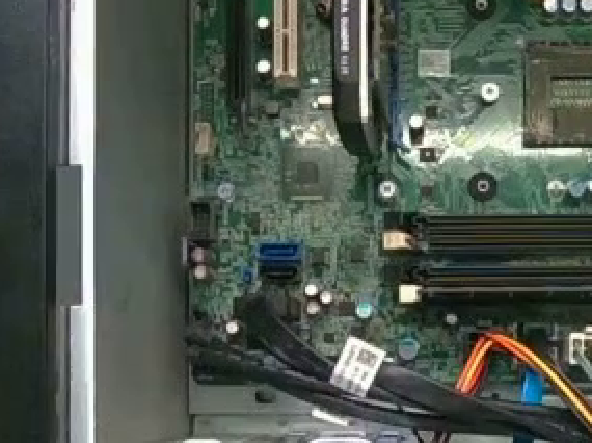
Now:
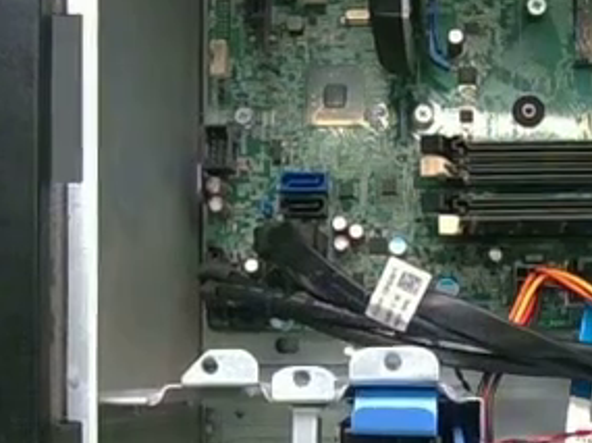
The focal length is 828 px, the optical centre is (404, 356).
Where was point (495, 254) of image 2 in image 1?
[451, 318]
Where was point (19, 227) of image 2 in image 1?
[30, 345]
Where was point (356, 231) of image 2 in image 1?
[326, 297]
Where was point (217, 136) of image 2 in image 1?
[201, 210]
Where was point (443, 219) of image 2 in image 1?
[403, 289]
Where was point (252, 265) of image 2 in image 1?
[232, 327]
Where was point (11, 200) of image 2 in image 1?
[23, 323]
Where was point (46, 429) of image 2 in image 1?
out of view
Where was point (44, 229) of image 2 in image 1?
[50, 346]
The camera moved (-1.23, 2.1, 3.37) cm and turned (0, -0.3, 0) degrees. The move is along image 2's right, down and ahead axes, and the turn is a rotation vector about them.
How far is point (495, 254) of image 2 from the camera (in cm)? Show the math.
In image 1: (451, 318)
Lens distortion: small
Corrected for the turn = (451, 318) rotated by (0, 0.3, 0) degrees = (455, 318)
Shift in y = 318 - 254 = 64 px
Pixels from centre = 318 - 356 = -38 px
Depth = (focal length × move down - pixels from centre × move ahead) / shift = (828 × 2.1 - (-38) × 3.37) / 64 = (1738.8 - (-128.06)) / 64 = 1866.86 / 64 = 29.2 cm
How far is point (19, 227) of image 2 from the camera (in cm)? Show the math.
In image 1: (30, 345)
Lens distortion: small
Corrected for the turn = (30, 345) rotated by (0, 0.3, 0) degrees = (35, 345)
Shift in y = 345 - 227 = 118 px
Pixels from centre = 345 - 356 = -11 px
Depth = (focal length × move down - pixels from centre × move ahead) / shift = (828 × 2.1 - (-11) × 3.37) / 118 = (1738.8 - (-37.07)) / 118 = 1775.87 / 118 = 15.0 cm
